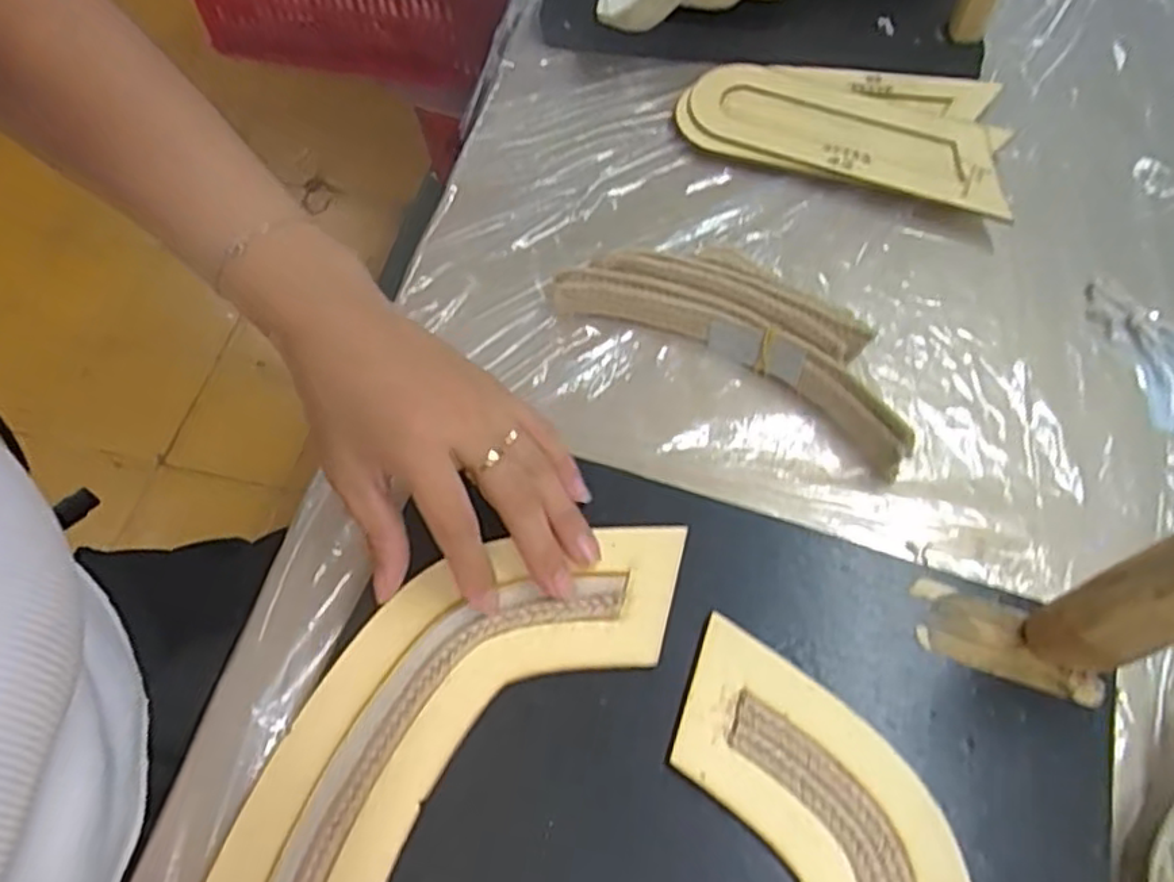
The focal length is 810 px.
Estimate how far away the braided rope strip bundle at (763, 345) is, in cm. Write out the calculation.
Endpoints: (562, 271), (912, 450)
True span ≈ 20.6 cm
Span in pixels = √((912 - 562)² + (450 - 271)²) = 393 px
Distance = focal length × true span / span in pixels = 810 × 20.6 / 393 = 42.5 cm
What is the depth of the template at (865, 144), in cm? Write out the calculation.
Endpoints: (679, 99), (998, 176)
True span ≈ 21.1 cm
Span in pixels = √((998 - 679)² + (176 - 99)²) = 328 px
Distance = focal length × true span / span in pixels = 810 × 21.1 / 328 = 52.1 cm
